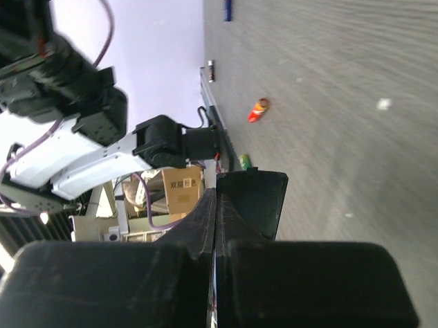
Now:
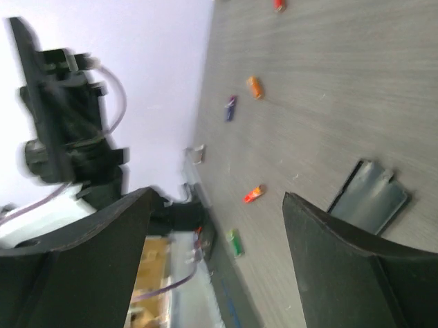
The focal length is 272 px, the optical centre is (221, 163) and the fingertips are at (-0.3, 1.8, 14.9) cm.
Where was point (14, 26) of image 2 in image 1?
out of view
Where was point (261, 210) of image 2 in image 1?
[266, 130]
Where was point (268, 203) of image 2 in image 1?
[272, 121]
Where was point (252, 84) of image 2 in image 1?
out of view
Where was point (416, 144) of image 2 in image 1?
out of view
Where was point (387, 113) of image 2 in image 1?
out of view
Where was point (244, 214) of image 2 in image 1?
[252, 136]
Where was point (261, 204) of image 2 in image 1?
[266, 123]
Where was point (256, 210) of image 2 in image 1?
[262, 131]
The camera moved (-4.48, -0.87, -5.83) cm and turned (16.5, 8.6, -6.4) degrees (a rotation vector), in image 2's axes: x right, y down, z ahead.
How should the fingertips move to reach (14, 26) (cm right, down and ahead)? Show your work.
Same point in image 1: out of view, so can't triangulate
Estimated depth ~ 23.8 cm
Right of the camera ~ -18.3 cm
Down from the camera ~ -12.1 cm
From the fingertips = (right, down, depth) - fingertips = (-18.3, -12.1, 23.8) - (-0.3, 1.8, 14.9) = (-18.0, -13.9, 8.9) cm
Between the fingers? no
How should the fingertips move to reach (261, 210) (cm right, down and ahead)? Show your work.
Same point in image 1: (266, 130)
Lens distortion: small
Corrected for the turn = (266, 130) rotated by (-16.5, -8.6, 6.4) degrees = (224, 212)
Parallax in x = 224 - 261 = -37 px
Pixels from centre = 224 - 221 = 3 px
Depth = (focal length * move right - pixels from centre * move ahead) / parallax = (272 * (-4.48) - 3 * (-5.83)) / (-37) = (-1218.56 - (-17.49)) / (-37) = -1201.07 / (-37) = 32.5 cm
Right of the camera = (x - centre x) * depth / focal length = (261 - 221) * 32.5 / 272 = 4.8 cm
Down from the camera = (y - centre y) * depth / focal length = (210 - 163) * 32.5 / 272 = 5.6 cm
From the fingertips = (right, down, depth) - fingertips = (4.8, 5.6, 32.5) - (-0.3, 1.8, 14.9) = (5.1, 3.8, 17.6) cm
Between the fingers? no
